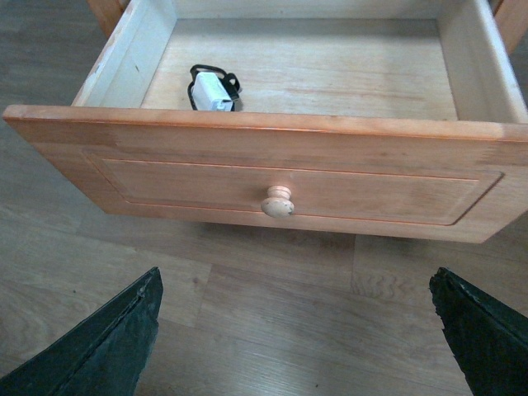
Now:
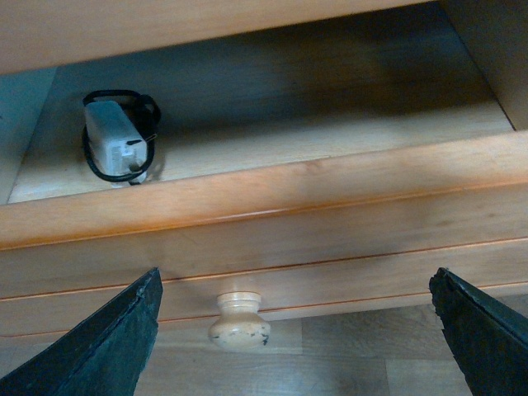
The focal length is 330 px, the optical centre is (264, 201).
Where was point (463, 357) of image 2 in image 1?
on the gripper
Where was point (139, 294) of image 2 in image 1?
on the gripper
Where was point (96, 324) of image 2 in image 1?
on the gripper
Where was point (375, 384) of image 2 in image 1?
[346, 247]
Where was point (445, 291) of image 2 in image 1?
on the gripper
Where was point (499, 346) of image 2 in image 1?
on the gripper
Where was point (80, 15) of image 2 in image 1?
out of view
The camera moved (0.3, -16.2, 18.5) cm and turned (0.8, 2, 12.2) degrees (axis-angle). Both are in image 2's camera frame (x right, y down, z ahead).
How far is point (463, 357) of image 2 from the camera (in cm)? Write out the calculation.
Match in image 1: it moves with the camera, so can't triangulate
Depth by eye ≈ 8.6 cm
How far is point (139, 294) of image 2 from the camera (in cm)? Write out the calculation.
Match in image 1: it moves with the camera, so can't triangulate
Depth by eye ≈ 8.3 cm
